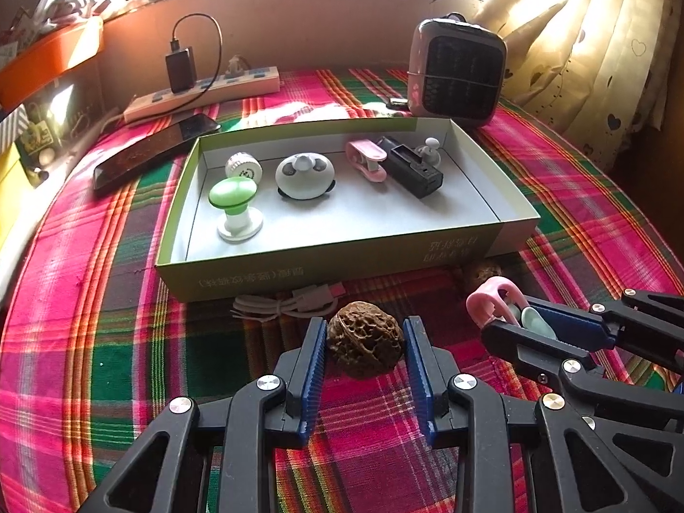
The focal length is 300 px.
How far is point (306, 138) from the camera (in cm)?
24.7
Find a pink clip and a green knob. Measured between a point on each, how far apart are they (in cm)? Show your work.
Pink clip: pixel (363, 153), depth: about 22.9 cm
Green knob: pixel (231, 194), depth: about 17.3 cm
Gap in the image plane: about 9.3 cm
Depth gap = 22.9 - 17.3 = 5.6 cm
Distance = sqrt(gap in the image plane^2 + depth gap^2) = sqrt(9.3^2 + 5.6^2) = 10.9 cm
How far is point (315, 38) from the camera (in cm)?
46.3
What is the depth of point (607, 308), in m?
0.104
